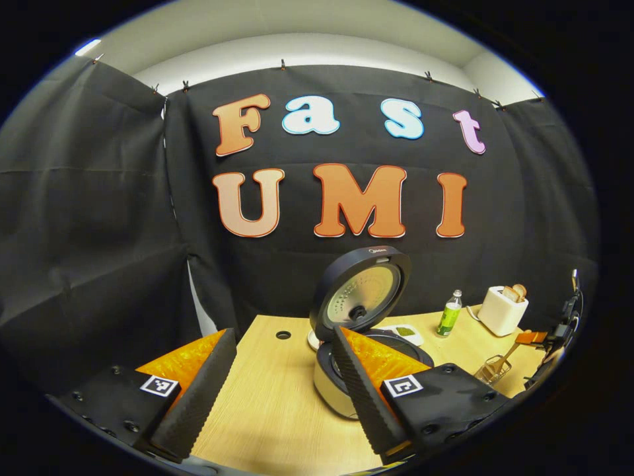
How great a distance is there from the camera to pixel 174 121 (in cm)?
76.2

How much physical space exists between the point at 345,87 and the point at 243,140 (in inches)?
21.98

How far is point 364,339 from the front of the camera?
128 mm

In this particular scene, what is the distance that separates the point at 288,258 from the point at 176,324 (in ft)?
2.176

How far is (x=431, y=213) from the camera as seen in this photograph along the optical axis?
2.682 ft

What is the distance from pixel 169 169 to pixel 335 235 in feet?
2.908

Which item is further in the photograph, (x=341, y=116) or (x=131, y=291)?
(x=341, y=116)

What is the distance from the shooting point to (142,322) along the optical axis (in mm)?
546

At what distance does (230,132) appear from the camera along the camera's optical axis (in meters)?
0.783

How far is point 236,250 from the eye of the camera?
927 millimetres

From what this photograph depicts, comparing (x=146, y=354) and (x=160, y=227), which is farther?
(x=160, y=227)

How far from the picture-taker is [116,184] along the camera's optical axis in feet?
1.591

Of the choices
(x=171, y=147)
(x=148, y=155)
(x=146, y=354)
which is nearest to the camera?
(x=146, y=354)

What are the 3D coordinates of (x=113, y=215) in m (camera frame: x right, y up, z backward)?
(-0.703, 0.100, -0.479)

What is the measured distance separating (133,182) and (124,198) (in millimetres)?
104

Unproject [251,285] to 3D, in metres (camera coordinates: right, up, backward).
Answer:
(-0.315, -0.267, -0.964)

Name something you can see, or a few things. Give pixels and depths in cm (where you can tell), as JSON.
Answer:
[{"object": "table", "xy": [268, 396], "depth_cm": 40.0}, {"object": "cooker", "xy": [331, 382], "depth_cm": 33.0}, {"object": "wire holder", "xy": [494, 369]}]

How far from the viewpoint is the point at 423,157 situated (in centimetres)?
77.3
